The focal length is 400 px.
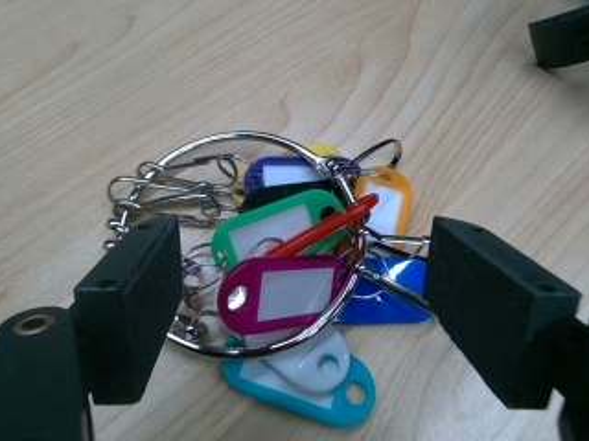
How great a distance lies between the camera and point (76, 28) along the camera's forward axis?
0.192 meters

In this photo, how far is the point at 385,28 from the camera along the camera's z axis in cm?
21.2

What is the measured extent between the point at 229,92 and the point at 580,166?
15.5 centimetres

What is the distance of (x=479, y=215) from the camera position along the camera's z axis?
161mm

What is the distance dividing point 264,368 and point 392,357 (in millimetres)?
42

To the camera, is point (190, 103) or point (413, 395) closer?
point (413, 395)

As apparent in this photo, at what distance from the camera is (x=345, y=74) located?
0.193 metres

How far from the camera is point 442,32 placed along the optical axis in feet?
0.706

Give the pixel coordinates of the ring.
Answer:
(253, 133)

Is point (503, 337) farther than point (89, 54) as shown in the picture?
No

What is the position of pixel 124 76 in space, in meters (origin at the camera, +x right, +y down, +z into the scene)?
(-0.079, -0.067, 0.179)

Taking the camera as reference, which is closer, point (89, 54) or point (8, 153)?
point (8, 153)

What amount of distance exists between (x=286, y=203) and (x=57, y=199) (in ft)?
0.288

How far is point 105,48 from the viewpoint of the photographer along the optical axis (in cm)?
18.7

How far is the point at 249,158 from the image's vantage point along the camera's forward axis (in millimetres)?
163

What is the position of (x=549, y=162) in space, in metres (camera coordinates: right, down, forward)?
(0.108, -0.025, 0.178)

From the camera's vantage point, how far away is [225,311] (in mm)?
114

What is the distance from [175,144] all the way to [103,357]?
0.373ft
